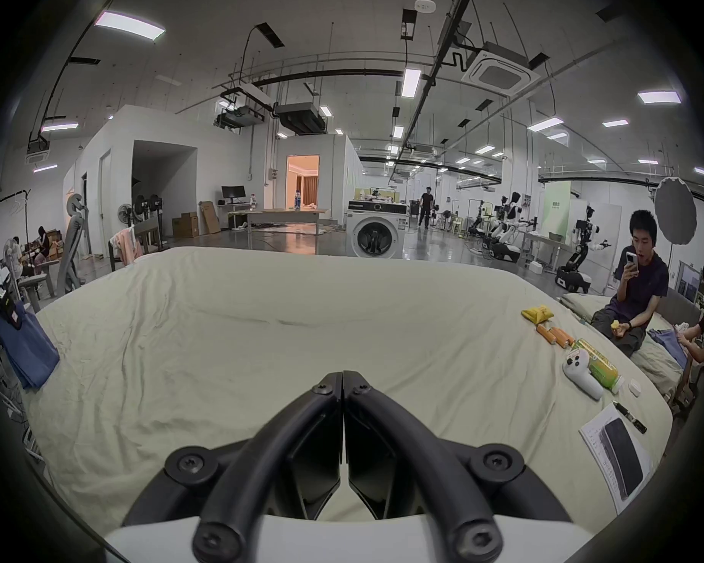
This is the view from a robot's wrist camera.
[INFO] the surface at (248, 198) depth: 606 centimetres.
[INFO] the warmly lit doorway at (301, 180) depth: 690 centimetres.
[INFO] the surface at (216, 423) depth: 21 centimetres.
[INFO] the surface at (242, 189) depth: 541 centimetres.
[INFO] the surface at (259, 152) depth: 558 centimetres.
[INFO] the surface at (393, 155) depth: 751 centimetres.
